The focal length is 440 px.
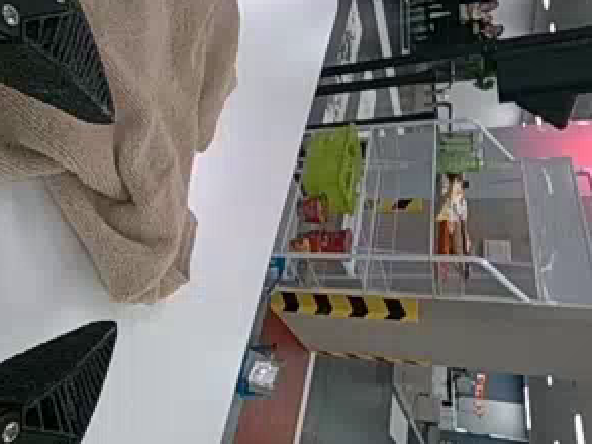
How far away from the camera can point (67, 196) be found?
0.267m

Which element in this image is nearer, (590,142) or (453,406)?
(590,142)

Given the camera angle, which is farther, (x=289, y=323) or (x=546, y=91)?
(x=289, y=323)

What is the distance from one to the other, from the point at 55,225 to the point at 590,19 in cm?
810.7

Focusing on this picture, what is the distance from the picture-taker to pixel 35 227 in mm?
258

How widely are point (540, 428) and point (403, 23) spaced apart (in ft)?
27.634

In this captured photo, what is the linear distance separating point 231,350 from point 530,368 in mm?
2475

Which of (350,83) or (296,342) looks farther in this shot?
(296,342)

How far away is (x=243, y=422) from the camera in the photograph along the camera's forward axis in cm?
221.9

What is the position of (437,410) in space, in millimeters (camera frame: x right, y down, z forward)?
(2543, 3409, 7942)

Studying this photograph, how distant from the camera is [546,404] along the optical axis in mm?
8510

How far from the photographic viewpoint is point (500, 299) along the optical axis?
1.581 metres

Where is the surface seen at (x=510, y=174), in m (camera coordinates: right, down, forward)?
(1.141, -0.253, 2.357)

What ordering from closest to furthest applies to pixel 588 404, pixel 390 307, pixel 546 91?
pixel 546 91, pixel 390 307, pixel 588 404

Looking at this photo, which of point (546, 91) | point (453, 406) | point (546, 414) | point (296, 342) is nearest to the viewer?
point (546, 91)

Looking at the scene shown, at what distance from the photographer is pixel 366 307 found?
7.483 feet

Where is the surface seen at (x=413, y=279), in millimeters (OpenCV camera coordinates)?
(581, 287, 2198)

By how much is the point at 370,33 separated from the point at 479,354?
13.141ft

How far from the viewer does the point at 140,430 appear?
34.1cm

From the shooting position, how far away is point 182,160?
1.195ft

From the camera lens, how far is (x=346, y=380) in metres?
4.031

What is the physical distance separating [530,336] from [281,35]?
6.740 feet

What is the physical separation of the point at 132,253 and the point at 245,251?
0.220 meters
